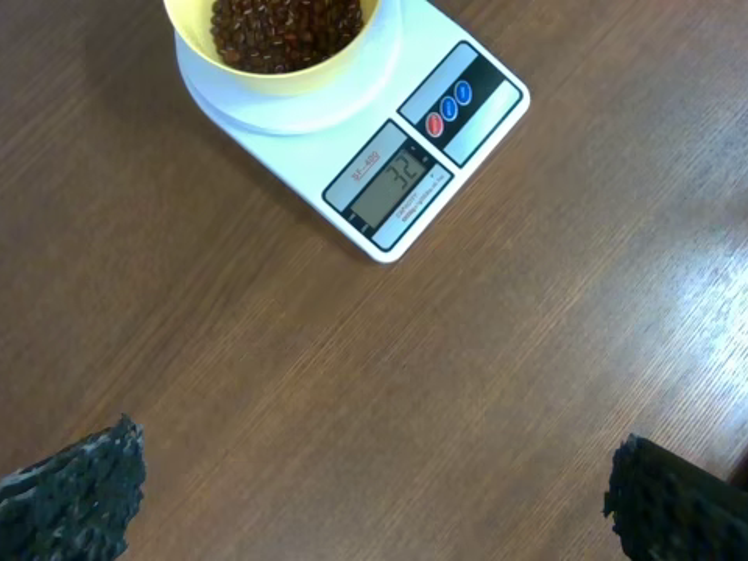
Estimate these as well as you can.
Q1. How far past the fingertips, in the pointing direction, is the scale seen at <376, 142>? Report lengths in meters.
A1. 0.254 m

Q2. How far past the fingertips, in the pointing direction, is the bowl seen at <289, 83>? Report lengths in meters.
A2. 0.219 m

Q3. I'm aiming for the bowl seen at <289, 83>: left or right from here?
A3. left

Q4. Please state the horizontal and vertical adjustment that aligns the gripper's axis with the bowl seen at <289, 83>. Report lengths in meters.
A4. 0.051 m left, 0.048 m up

